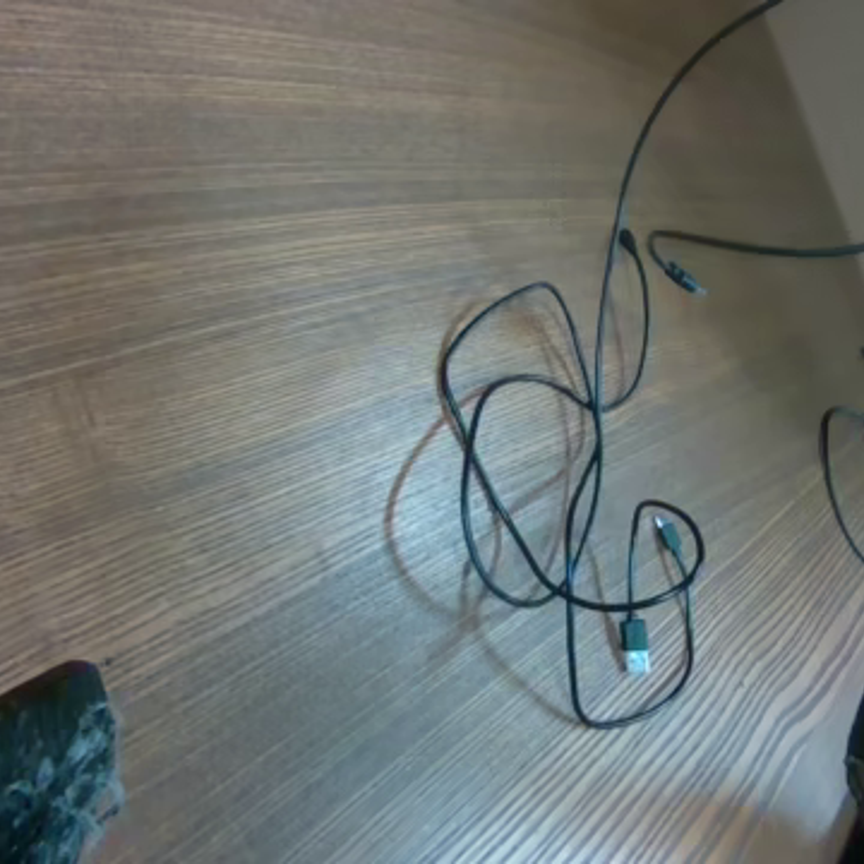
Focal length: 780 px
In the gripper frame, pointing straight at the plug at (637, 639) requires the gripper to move down.
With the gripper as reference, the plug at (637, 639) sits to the right.
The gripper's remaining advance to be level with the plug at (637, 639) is 27.5cm.
